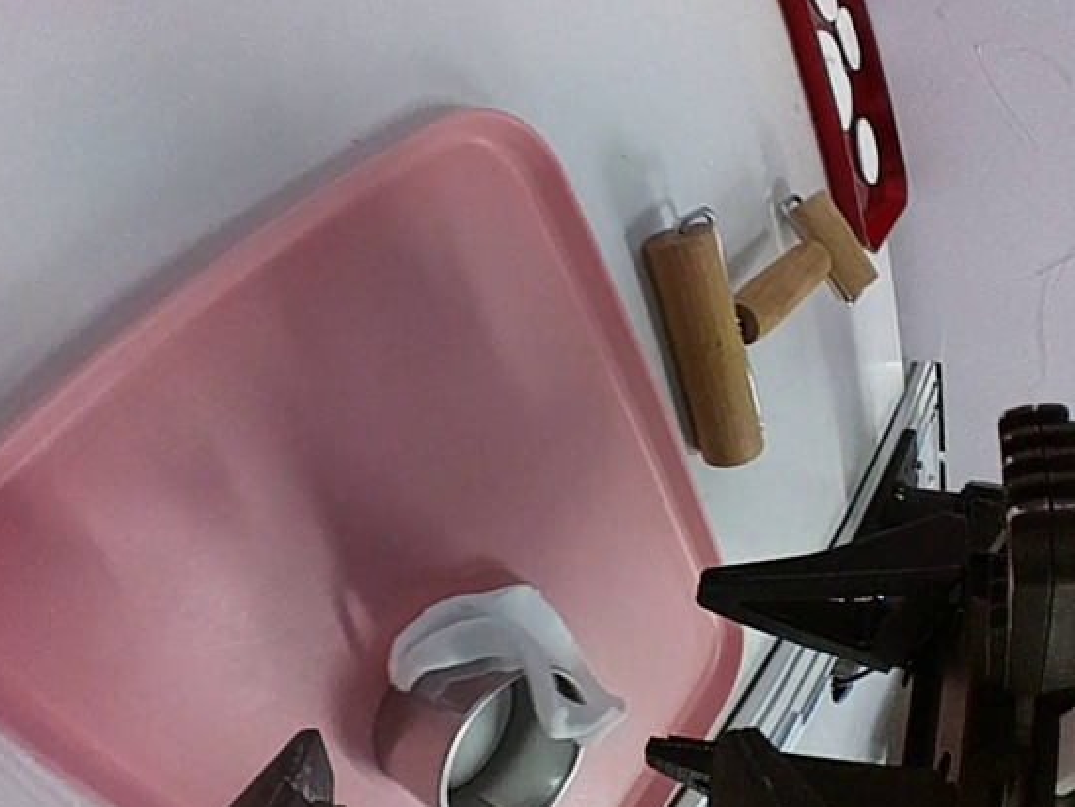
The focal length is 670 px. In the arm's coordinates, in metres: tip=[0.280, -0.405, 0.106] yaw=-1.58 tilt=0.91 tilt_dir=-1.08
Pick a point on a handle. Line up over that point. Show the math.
Handle: at (788, 280)
Going straight down, the gripper lands at: (258, 614)
Gap right in the picture ≈ 0.246 m
Gap up in the picture ≈ 0.111 m
Picture right, in the arm's axes = (cos(yaw), sin(yaw)) = (cos(-1.58), sin(-1.58)) = (-0.009, -1.000)
Picture up, in the arm's axes = (-sin(yaw), cos(yaw)) = (1.000, -0.009)
Move = gap right × picture right + gap up × picture up = 0.246 × (-0.009, -1.000) + 0.111 × (1.000, -0.009) = (0.109, -0.247) m
Goal = tip + move = (0.280, -0.405) + (0.109, -0.247) = (0.389, -0.652) m
Length of the move = √(0.109² + (-0.247)²) = 0.270 m
Lined up to begin with (within 0.02 m)? 0.270 ≥ 0.02, so no
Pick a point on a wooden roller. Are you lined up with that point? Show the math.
Wooden roller: at (684, 260)
Going straight down, the gripper lands at: (258, 614)
Gap right in the picture ≈ 0.160 m
Gap up in the picture ≈ 0.107 m
Picture right, in the arm's axes = (cos(yaw), sin(yaw)) = (cos(-1.58), sin(-1.58)) = (-0.009, -1.000)
Picture up, in the arm's axes = (-sin(yaw), cos(yaw)) = (1.000, -0.009)
Move = gap right × picture right + gap up × picture up = 0.160 × (-0.009, -1.000) + 0.107 × (1.000, -0.009) = (0.106, -0.161) m
Goal = tip + move = (0.280, -0.405) + (0.106, -0.161) = (0.386, -0.566) m
Length of the move = √(0.106² + (-0.161)²) = 0.193 m
Lined up (within 0.02 m)? 0.193 ≥ 0.02, so no
